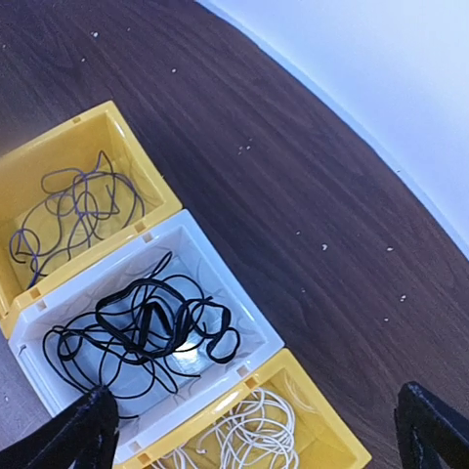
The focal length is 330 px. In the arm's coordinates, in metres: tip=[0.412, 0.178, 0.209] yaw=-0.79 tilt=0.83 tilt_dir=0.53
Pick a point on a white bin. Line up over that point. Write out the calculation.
White bin: at (78, 300)
Where the gripper would land: (209, 384)
Error right in the picture ≈ -0.093 m
Error up in the picture ≈ 0.053 m
Picture right, in the arm's axes = (cos(yaw), sin(yaw)) = (cos(-0.79), sin(-0.79)) = (0.704, -0.710)
Picture up, in the arm's axes = (-sin(yaw), cos(yaw)) = (0.710, 0.704)
Move = error right × picture right + error up × picture up = -0.093 × (0.704, -0.710) + 0.053 × (0.710, 0.704) = (-0.028, 0.103) m
Target = tip + move = (0.412, 0.178) + (-0.028, 0.103) = (0.384, 0.281) m
Distance to move = √((-0.028)² + 0.103²) = 0.107 m
Lined up before the move (within 0.02 m)? 0.107 ≥ 0.02, so no
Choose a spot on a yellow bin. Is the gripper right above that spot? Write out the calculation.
Yellow bin: at (3, 191)
Where the gripper would land: (209, 384)
Error right in the picture ≈ -0.183 m
Error up in the picture ≈ 0.138 m
Picture right, in the arm's axes = (cos(yaw), sin(yaw)) = (cos(-0.79), sin(-0.79)) = (0.704, -0.710)
Picture up, in the arm's axes = (-sin(yaw), cos(yaw)) = (0.710, 0.704)
Move = error right × picture right + error up × picture up = -0.183 × (0.704, -0.710) + 0.138 × (0.710, 0.704) = (-0.031, 0.227) m
Target = tip + move = (0.412, 0.178) + (-0.031, 0.227) = (0.381, 0.405) m
Distance to move = √((-0.031)² + 0.227²) = 0.229 m
Lined up (within 0.02 m)? 0.229 ≥ 0.02, so no
